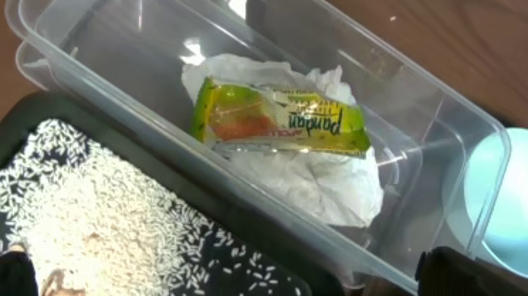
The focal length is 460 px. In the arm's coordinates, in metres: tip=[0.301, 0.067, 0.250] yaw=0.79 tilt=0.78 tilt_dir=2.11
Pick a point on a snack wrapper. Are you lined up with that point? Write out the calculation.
Snack wrapper: pixel (280, 121)
Going straight down, the gripper lands at: (137, 255)
Offset right in the picture ≈ 0.097 m
Offset up in the picture ≈ 0.099 m
Picture right, in the arm's axes = (cos(yaw), sin(yaw)) = (cos(0.79), sin(0.79)) = (0.704, 0.710)
Picture up, in the arm's axes = (-sin(yaw), cos(yaw)) = (-0.710, 0.704)
Move = offset right × picture right + offset up × picture up = 0.097 × (0.704, 0.710) + 0.099 × (-0.710, 0.704) = (-0.002, 0.139) m
New position = tip + move = (0.301, 0.067) + (-0.002, 0.139) = (0.299, 0.206) m
Length of the move = √((-0.002)² + 0.139²) = 0.139 m
Lined up (within 0.02 m)? 0.139 ≥ 0.02, so no
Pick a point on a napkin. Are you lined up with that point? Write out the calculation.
Napkin: pixel (320, 174)
Going straight down, the gripper lands at: (137, 255)
Offset right in the picture ≈ 0.133 m
Offset up in the picture ≈ 0.061 m
Picture right, in the arm's axes = (cos(yaw), sin(yaw)) = (cos(0.79), sin(0.79)) = (0.704, 0.710)
Picture up, in the arm's axes = (-sin(yaw), cos(yaw)) = (-0.710, 0.704)
Move = offset right × picture right + offset up × picture up = 0.133 × (0.704, 0.710) + 0.061 × (-0.710, 0.704) = (0.050, 0.137) m
New position = tip + move = (0.301, 0.067) + (0.050, 0.137) = (0.351, 0.204) m
Length of the move = √(0.050² + 0.137²) = 0.146 m
Lined up (within 0.02 m)? 0.146 ≥ 0.02, so no
